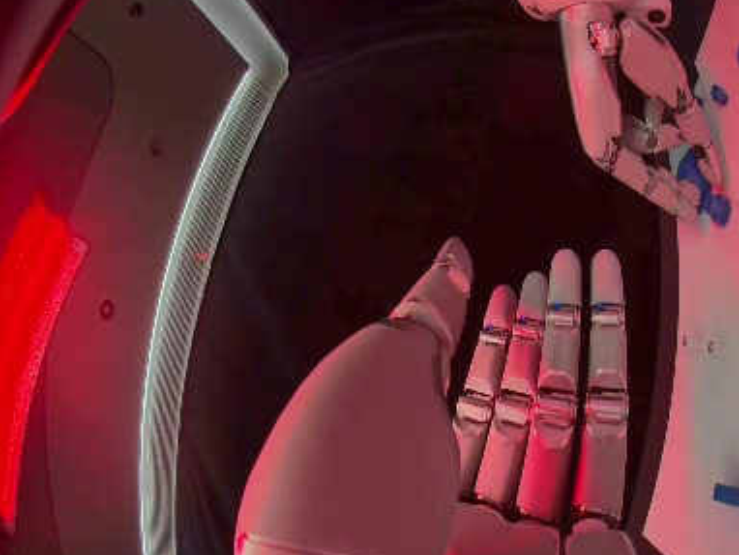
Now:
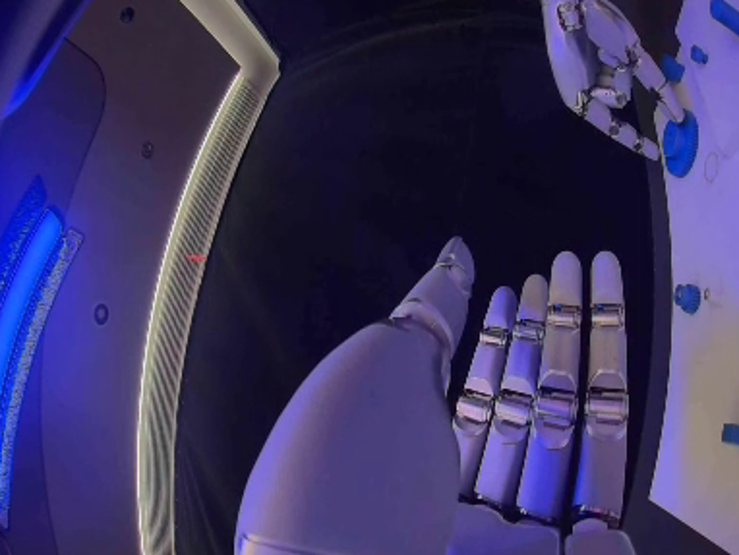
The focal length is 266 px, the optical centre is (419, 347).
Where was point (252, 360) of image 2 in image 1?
[257, 363]
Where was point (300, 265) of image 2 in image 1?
[307, 272]
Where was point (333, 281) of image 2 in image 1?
[340, 290]
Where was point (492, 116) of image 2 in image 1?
[503, 131]
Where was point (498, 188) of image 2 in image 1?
[507, 206]
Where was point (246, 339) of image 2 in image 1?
[252, 342]
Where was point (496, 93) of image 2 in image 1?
[507, 106]
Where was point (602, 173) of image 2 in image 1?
[612, 194]
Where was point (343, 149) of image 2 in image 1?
[352, 156]
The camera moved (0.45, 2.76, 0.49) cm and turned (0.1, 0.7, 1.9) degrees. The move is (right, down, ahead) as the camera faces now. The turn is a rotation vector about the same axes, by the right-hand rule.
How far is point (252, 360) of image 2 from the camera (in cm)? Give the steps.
In image 1: (257, 363)
Lens distortion: too large to triangulate
Depth by eye ≈ 77.8 cm
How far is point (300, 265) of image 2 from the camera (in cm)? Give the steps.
In image 1: (307, 272)
Lens distortion: too large to triangulate
Depth by eye ≈ 75.0 cm
